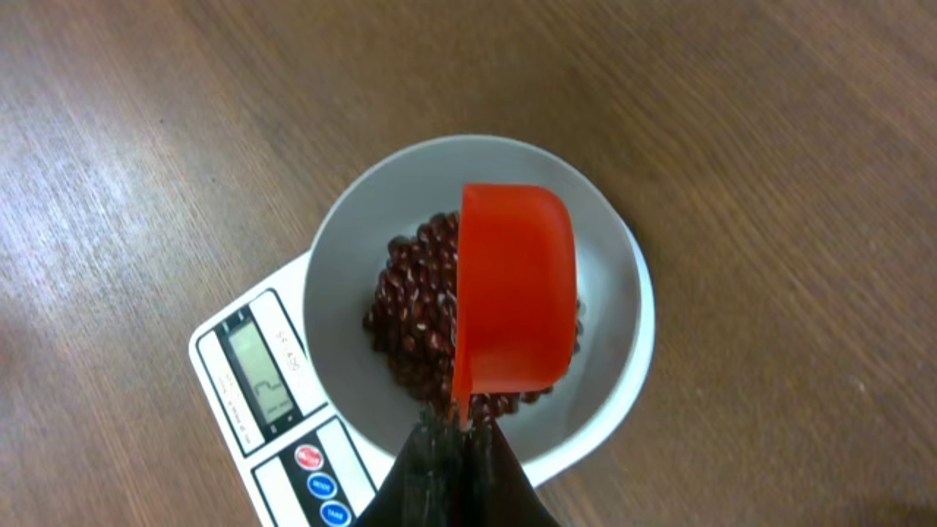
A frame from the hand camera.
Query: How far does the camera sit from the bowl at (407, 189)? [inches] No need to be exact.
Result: 8 inches
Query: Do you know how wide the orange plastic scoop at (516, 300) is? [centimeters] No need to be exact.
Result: 3 centimeters
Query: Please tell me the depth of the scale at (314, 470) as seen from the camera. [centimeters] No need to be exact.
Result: 23 centimeters
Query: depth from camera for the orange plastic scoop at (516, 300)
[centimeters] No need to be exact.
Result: 11 centimeters
